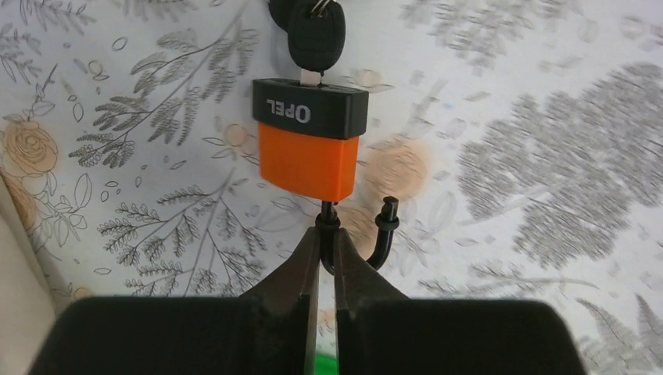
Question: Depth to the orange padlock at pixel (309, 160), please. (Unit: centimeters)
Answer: Approximately 12.8 centimeters.

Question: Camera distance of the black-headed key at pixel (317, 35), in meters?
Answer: It's 0.119 meters away.

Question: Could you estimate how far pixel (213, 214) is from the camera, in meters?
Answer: Estimated at 0.169 meters.

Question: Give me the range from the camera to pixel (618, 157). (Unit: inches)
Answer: It's 5.7 inches away.

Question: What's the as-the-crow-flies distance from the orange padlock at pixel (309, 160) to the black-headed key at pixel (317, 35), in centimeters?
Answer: 4.5 centimeters

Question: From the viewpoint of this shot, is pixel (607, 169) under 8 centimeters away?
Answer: No

